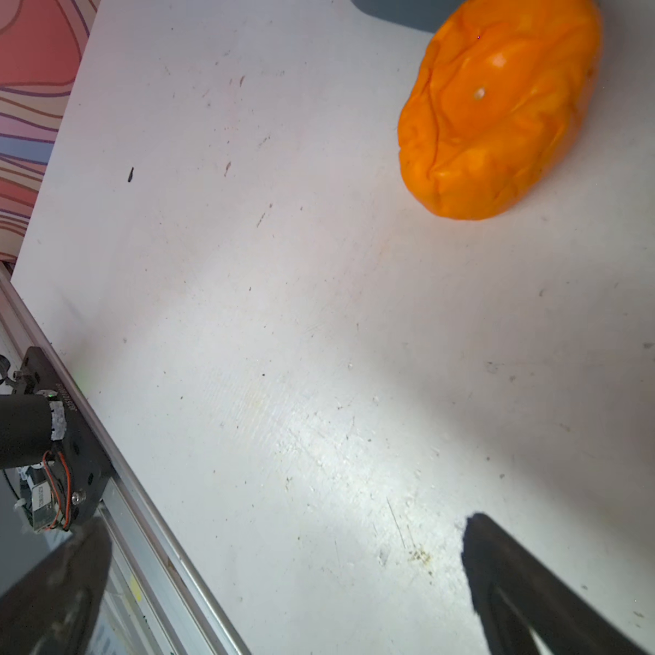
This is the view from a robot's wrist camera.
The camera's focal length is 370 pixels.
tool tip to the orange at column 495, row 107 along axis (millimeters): 92
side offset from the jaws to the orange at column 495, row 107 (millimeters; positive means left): -75
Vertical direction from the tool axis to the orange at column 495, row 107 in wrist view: up
